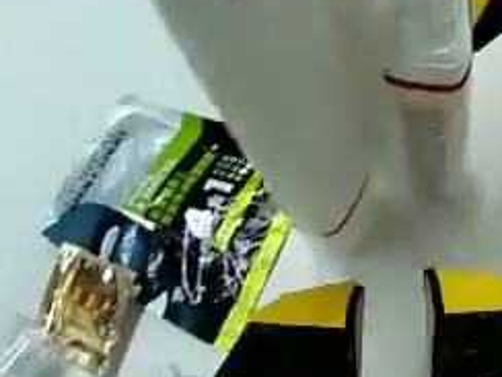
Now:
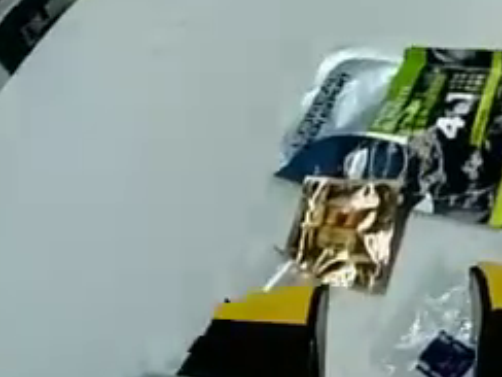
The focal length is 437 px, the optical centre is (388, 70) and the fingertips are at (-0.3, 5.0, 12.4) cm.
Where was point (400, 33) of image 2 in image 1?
[189, 93]
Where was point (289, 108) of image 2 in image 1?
[74, 157]
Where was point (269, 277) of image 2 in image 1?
[11, 345]
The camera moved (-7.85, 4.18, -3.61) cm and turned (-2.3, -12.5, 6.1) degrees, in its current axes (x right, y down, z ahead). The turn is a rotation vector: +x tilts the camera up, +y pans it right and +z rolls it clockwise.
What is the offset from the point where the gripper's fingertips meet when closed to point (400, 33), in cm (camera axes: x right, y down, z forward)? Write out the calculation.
Match in image 1: (189, 93)
Lens distortion: too large to triangulate
Depth ≈ 33.0 cm
Right of the camera = (x - centre x) × depth / focal length = (400 - 388) × 33.0 / 437 = 0.9 cm
Down from the camera = (y - centre y) × depth / focal length = (33 - 70) × 33.0 / 437 = -2.8 cm
Offset = (right, down, depth) - fingertips = (0.9, -2.8, 33.0) - (-0.3, 5.0, 12.4) = (1.2, -7.8, 20.6) cm
Is that point where the fingertips would close? no
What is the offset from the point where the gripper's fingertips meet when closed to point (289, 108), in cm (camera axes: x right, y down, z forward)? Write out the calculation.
Match in image 1: (74, 157)
Lens distortion: too large to triangulate
Depth ≈ 31.2 cm
Right of the camera ≈ -7.3 cm
Down from the camera ≈ 2.7 cm
Offset = (right, down, depth) - fingertips = (-7.3, 2.7, 31.2) - (-0.3, 5.0, 12.4) = (-7.0, -2.3, 18.8) cm
Is that point where the fingertips would close? no
